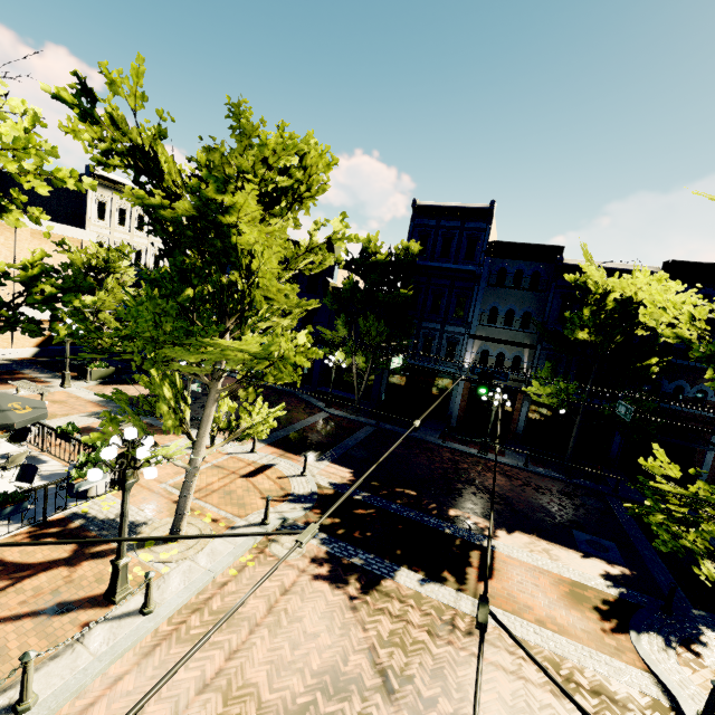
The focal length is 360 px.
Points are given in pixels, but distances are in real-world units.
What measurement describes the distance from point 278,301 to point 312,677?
717 cm

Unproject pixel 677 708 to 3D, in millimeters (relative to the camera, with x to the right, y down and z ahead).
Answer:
(6414, 7041, 7164)

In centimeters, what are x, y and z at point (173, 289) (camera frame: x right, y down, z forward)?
(-339, -125, 660)

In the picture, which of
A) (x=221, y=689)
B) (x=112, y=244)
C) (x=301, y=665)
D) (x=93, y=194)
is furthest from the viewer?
(x=112, y=244)

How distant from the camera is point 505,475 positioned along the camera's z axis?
17.5 meters

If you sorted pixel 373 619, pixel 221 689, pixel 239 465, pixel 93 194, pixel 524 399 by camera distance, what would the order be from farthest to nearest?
pixel 93 194
pixel 524 399
pixel 239 465
pixel 373 619
pixel 221 689

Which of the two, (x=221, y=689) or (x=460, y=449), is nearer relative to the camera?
(x=221, y=689)

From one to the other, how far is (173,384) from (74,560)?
4491 mm

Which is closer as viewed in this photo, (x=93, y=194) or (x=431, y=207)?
(x=431, y=207)

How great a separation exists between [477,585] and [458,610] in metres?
1.20

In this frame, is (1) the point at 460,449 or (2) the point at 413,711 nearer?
(2) the point at 413,711

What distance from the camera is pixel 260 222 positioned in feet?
23.1

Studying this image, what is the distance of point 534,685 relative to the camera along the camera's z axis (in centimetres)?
719

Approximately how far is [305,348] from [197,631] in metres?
6.07

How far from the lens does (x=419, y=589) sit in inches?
363

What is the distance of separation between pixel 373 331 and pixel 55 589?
16894 mm

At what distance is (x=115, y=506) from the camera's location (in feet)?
33.7

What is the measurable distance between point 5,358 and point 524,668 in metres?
30.7

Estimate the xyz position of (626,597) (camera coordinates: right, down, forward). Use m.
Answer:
(7.67, 6.84, 10.20)

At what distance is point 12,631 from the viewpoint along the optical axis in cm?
648

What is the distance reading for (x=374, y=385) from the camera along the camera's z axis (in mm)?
25906

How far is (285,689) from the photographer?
6.36 m

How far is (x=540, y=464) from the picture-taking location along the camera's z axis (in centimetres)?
1947
